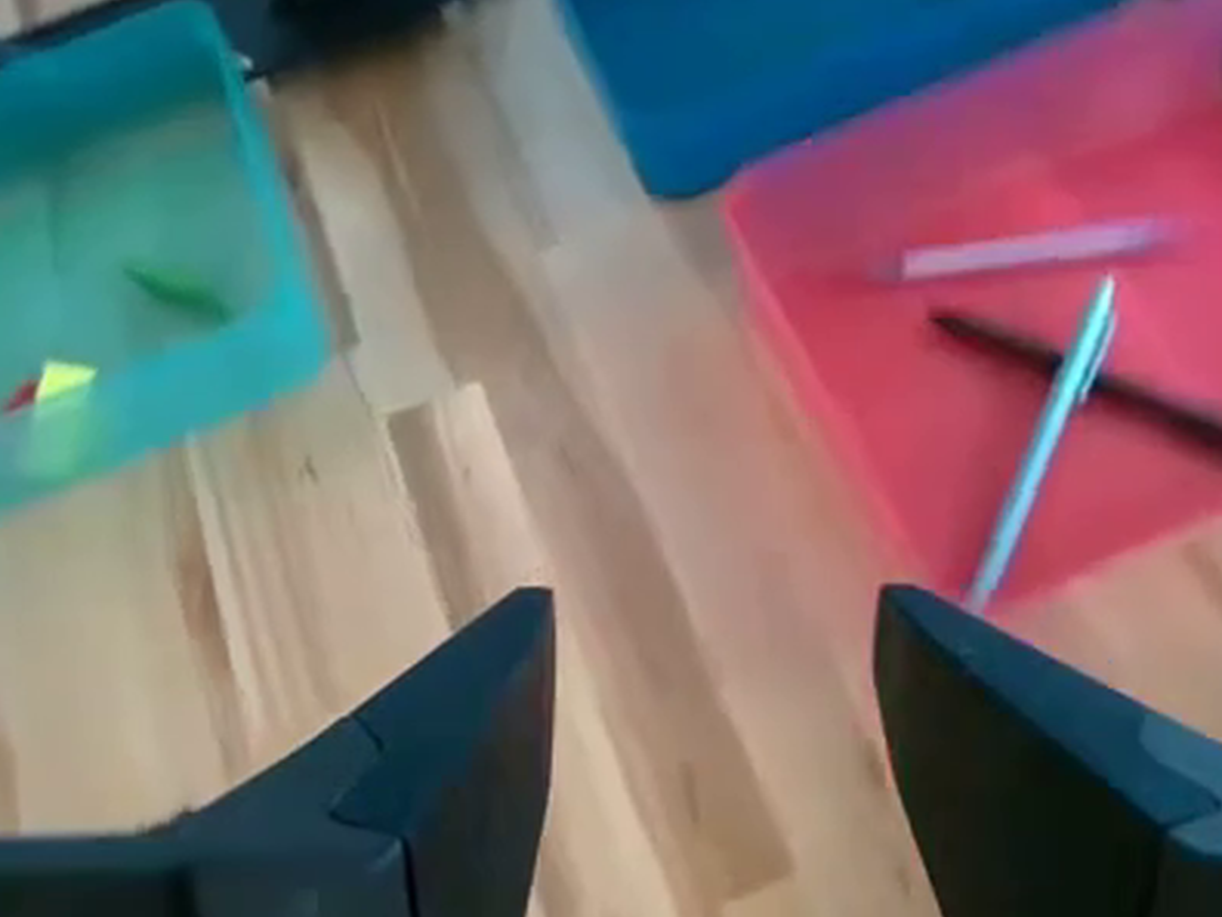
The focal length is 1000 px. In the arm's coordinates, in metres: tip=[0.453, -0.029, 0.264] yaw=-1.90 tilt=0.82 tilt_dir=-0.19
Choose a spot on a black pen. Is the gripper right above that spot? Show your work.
Black pen: at (1109, 393)
Going straight down, the gripper lands at: (776, 838)
Error right in the picture ≈ 0.139 m
Error up in the picture ≈ 0.163 m
Picture right, in the arm's axes = (cos(yaw), sin(yaw)) = (cos(-1.90), sin(-1.90)) = (-0.323, -0.946)
Picture up, in the arm's axes = (-sin(yaw), cos(yaw)) = (0.946, -0.323)
Move = error right * picture right + error up * picture up = 0.139 * (-0.323, -0.946) + 0.163 * (0.946, -0.323) = (0.109, -0.184) m
New position = tip + move = (0.453, -0.029) + (0.109, -0.184) = (0.562, -0.213) m
Length of the move = sqrt(0.109^2 + (-0.184)^2) = 0.214 m
Lined up (within 0.02 m)? 0.214 >= 0.02, so no
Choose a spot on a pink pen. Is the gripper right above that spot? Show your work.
Pink pen: at (1035, 251)
Going straight down, the gripper lands at: (776, 838)
Error right in the picture ≈ 0.121 m
Error up in the picture ≈ 0.230 m
Picture right, in the arm's axes = (cos(yaw), sin(yaw)) = (cos(-1.90), sin(-1.90)) = (-0.323, -0.946)
Picture up, in the arm's axes = (-sin(yaw), cos(yaw)) = (0.946, -0.323)
Move = error right * picture right + error up * picture up = 0.121 * (-0.323, -0.946) + 0.230 * (0.946, -0.323) = (0.178, -0.189) m
New position = tip + move = (0.453, -0.029) + (0.178, -0.189) = (0.631, -0.218) m
Length of the move = sqrt(0.178^2 + (-0.189)^2) = 0.260 m
Lined up (within 0.02 m)? 0.260 >= 0.02, so no
